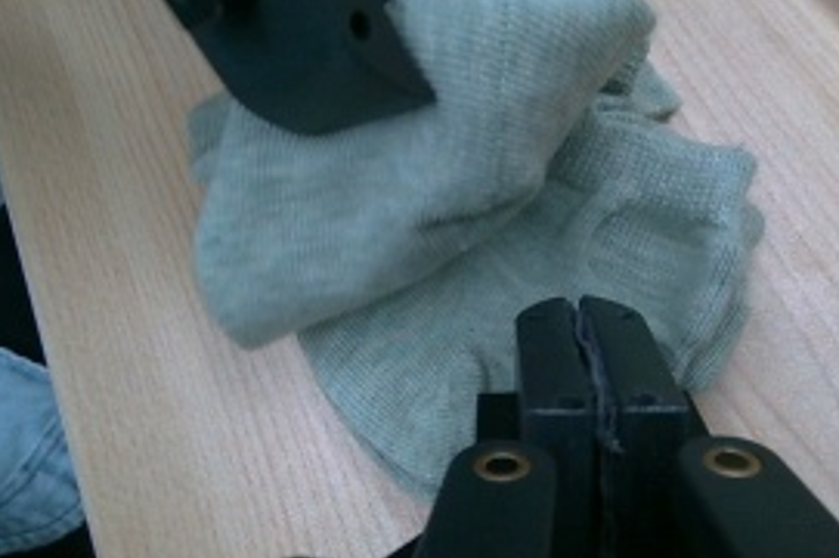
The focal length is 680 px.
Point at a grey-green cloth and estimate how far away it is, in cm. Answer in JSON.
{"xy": [391, 230], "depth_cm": 8.9}
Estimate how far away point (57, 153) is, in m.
0.156
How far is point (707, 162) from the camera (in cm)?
10.2
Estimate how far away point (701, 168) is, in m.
0.102
